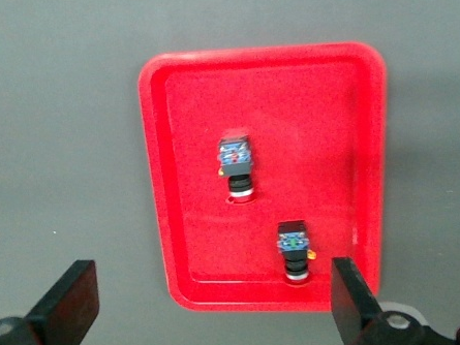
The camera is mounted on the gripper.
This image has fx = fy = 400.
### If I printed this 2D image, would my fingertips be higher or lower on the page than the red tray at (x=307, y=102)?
lower

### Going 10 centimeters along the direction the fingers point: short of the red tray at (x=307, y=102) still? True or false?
true

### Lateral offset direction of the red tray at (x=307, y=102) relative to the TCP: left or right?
right

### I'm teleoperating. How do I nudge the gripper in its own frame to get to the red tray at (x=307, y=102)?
8.4 centimeters right, 7.1 centimeters up, 29.3 centimeters forward

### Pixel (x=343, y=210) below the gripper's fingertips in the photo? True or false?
false

